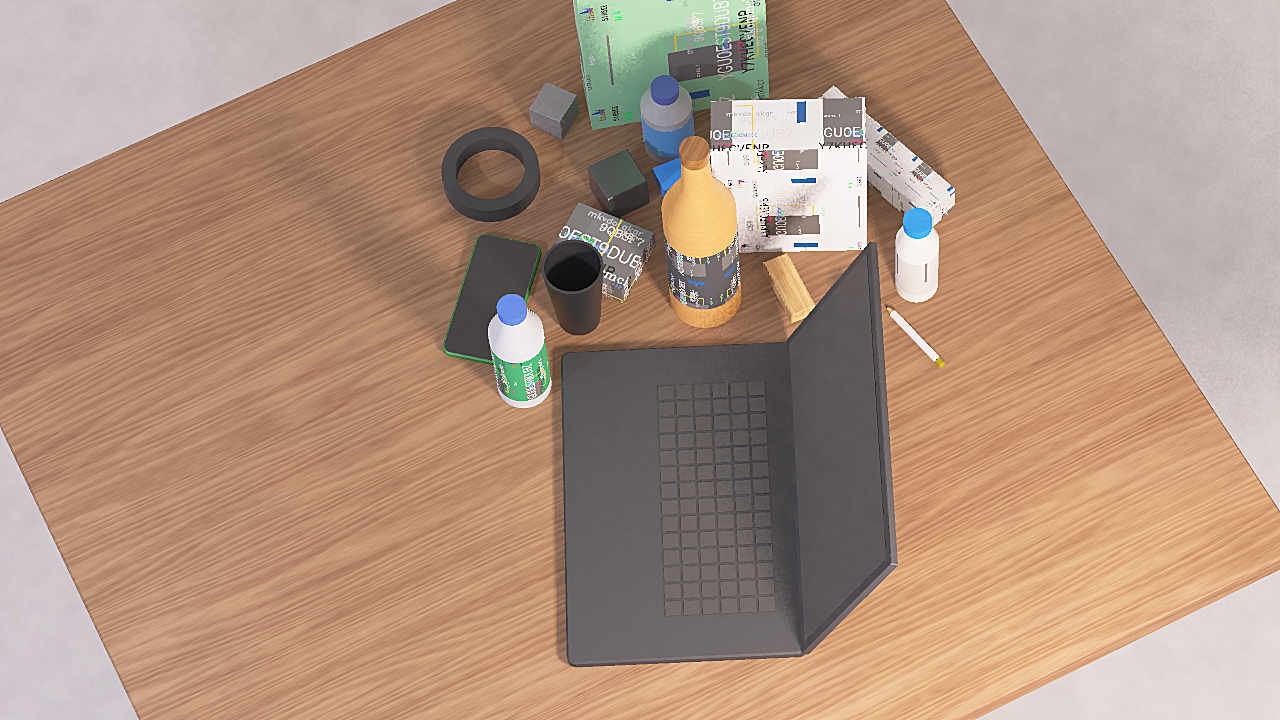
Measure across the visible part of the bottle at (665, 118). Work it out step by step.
Real size: about 5.3 cm
Endpoints: (642, 121), (692, 116)
Apparent size = sqrt((692 - 642)^2 + (121 - 116)^2) = 50 px
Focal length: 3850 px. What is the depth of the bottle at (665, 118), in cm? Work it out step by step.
Distance = focal length * real size / apparent size = 3850 * 5.3 / 50 = 408.1 cm
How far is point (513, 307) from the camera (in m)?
3.899
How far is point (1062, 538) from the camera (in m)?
3.930
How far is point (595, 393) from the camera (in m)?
4.024
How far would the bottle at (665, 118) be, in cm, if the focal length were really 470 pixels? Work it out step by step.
Distance = focal length * real size / apparent size = 470 * 5.3 / 50 = 49.8 cm
